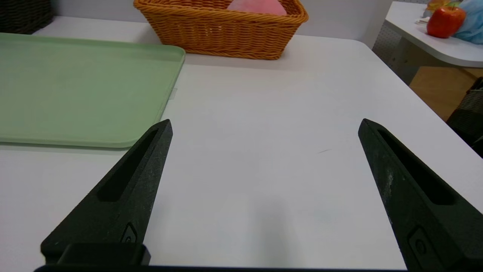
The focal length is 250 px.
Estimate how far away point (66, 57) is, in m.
0.40
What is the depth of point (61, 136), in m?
0.27
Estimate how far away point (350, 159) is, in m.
0.28
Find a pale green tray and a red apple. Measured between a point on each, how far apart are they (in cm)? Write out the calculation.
Pale green tray: at (75, 86), depth ≈ 34.0 cm
Red apple: at (445, 20), depth ≈ 63.3 cm
Offset across the image ≈ 79.8 cm
Depth offset = 63.3 - 34.0 = 29.3 cm
Distance = √(offset across the image² + depth offset²) = √(79.8² + 29.3²) = 85.0 cm
